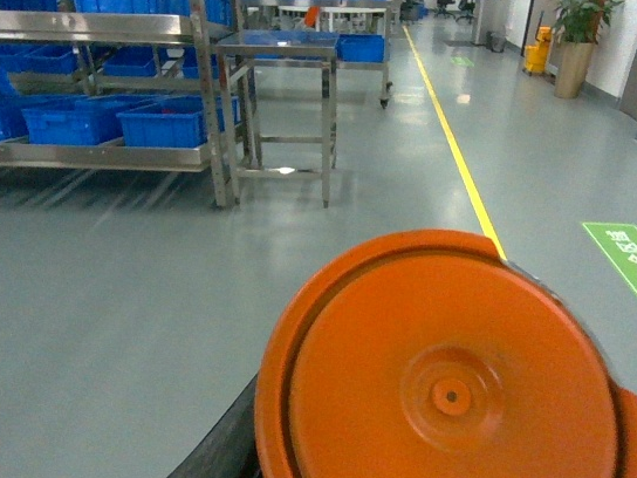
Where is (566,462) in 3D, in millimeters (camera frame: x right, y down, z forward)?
(35, 32, 64)

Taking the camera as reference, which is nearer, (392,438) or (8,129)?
(392,438)

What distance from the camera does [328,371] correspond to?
68mm

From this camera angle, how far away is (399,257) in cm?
6.9

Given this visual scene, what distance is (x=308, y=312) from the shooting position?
0.070 m

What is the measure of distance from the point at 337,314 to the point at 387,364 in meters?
0.010

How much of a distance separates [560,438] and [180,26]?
2112mm

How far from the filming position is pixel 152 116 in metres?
2.130

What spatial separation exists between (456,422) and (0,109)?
2713mm

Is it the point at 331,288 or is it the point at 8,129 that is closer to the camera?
the point at 331,288

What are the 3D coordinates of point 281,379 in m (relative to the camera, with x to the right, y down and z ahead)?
(-0.005, 0.021, 0.069)

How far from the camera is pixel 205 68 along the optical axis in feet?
6.775

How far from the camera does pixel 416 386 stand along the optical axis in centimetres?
6.8

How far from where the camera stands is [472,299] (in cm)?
6.7

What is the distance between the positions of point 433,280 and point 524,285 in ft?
0.046

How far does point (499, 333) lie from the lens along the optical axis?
0.067 metres

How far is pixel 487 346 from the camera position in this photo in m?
0.067

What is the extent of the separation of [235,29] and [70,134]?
1.007 m

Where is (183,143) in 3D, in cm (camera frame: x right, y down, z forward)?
(-60.9, -43.1, 217.8)

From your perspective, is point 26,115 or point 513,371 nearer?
point 513,371

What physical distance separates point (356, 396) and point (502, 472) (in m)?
0.023
